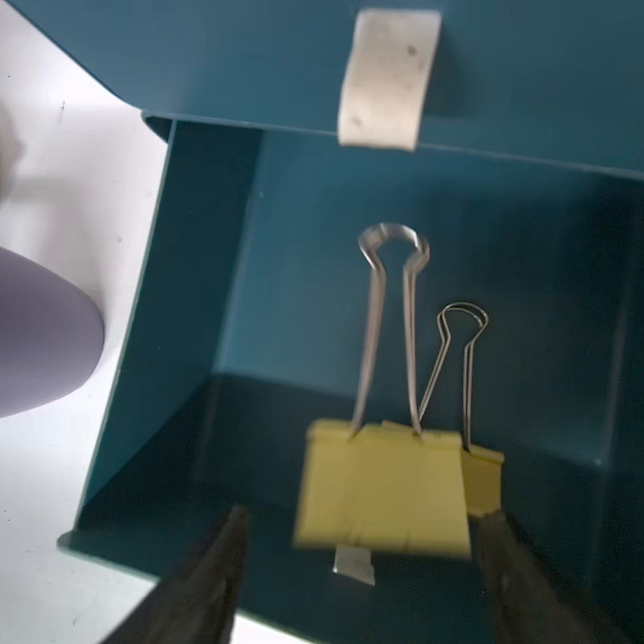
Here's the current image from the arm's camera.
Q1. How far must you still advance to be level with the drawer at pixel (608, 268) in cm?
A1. 8.7

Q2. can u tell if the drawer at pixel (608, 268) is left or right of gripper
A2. right

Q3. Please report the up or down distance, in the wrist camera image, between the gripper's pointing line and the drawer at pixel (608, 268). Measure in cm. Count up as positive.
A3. 3.7

